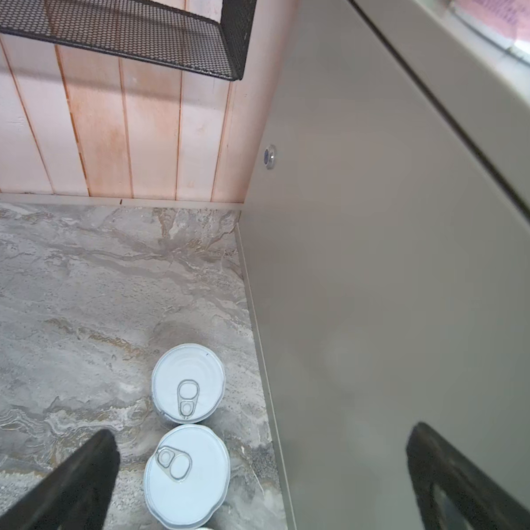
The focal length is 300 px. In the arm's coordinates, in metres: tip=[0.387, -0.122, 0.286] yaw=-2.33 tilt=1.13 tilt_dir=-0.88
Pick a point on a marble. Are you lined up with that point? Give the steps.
Marble: pixel (18, 312)
Spot straight below the gripper: (199, 489)
Offset right in the image ≈ -0.226 m
Offset up in the image ≈ 0.165 m
Image right, in the arm's axes = (cos(yaw), sin(yaw)) = (cos(-2.33), sin(-2.33)) = (-0.688, -0.725)
Image up, in the arm's axes = (-sin(yaw), cos(yaw)) = (0.725, -0.688)
Move = offset right * image right + offset up * image up = -0.226 * (-0.688, -0.725) + 0.165 * (0.725, -0.688) = (0.275, 0.050) m
Goal = tip + move = (0.387, -0.122) + (0.275, 0.050) = (0.662, -0.072) m
Distance to move = sqrt(0.275^2 + 0.050^2) = 0.280 m
Lined up (within 0.02 m)? 0.280 >= 0.02, so no
